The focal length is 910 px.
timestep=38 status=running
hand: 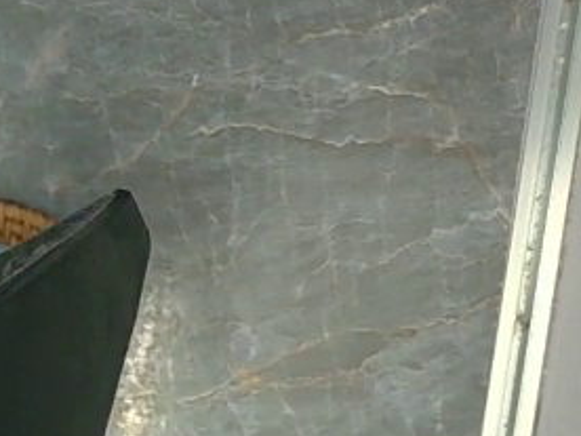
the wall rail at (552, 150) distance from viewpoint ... 37.0 cm.
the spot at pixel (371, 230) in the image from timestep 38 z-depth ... 36.6 cm.
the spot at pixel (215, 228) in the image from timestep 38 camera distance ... 35.8 cm.
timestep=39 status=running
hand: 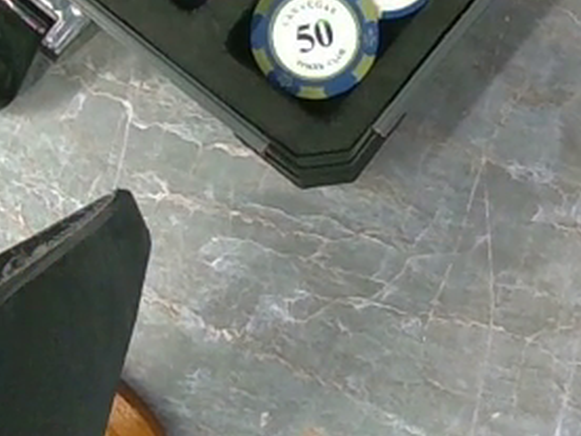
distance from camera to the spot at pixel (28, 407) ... 11.2 cm.
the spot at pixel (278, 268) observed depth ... 32.9 cm.
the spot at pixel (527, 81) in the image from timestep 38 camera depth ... 36.1 cm.
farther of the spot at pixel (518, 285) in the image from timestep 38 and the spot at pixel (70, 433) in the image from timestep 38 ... The spot at pixel (518, 285) in the image from timestep 38.
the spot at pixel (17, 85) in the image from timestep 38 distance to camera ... 33.7 cm.
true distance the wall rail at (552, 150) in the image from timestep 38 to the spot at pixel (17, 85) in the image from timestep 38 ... 21.0 cm.
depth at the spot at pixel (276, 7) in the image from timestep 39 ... 27.7 cm.
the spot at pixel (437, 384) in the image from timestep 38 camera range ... 38.4 cm.
